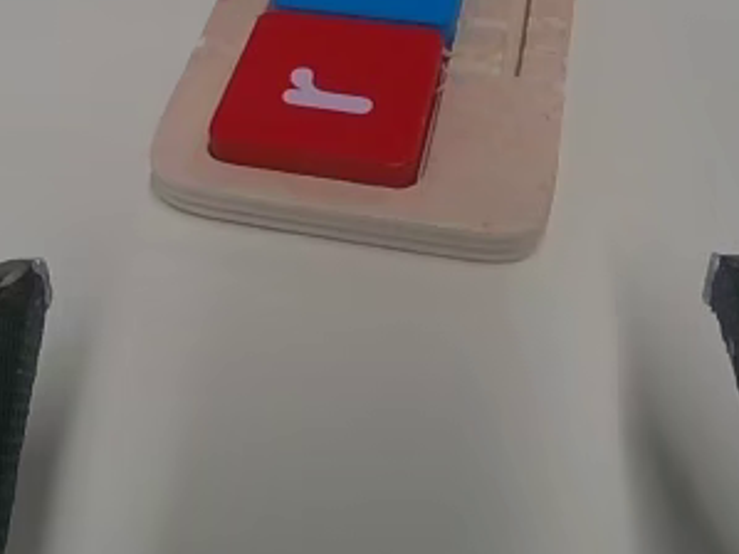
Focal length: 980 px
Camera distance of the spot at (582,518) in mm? 119
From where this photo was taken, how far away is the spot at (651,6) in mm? 173
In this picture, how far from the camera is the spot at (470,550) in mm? 117
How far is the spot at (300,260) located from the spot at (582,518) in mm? 51
